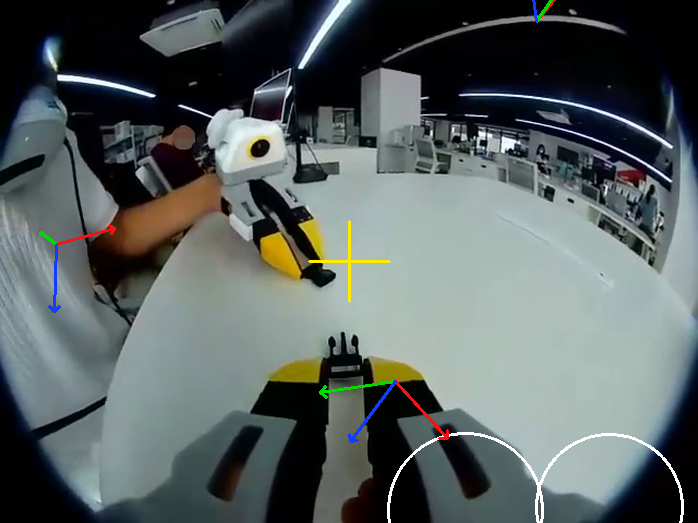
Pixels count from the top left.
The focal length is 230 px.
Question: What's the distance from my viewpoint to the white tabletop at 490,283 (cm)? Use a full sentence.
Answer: The picture puts the white tabletop at 490,283 at a depth of 20.7 cm.

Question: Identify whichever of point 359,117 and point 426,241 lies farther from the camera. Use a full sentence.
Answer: Looking at point 359,117 and point 426,241, the one further back is point 359,117.

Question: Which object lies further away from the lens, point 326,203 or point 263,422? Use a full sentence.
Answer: Of the pair point 326,203 and point 263,422, the one farther out is point 326,203.

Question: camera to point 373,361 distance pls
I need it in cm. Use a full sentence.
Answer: Point 373,361 lies at roughly 10.9 cm from the camera.

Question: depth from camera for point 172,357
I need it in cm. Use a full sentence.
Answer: The z-distance from the camera to point 172,357 is 12.7 cm.

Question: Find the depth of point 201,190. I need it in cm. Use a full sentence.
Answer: In camera coordinates, point 201,190 has a depth of 27.4 cm.

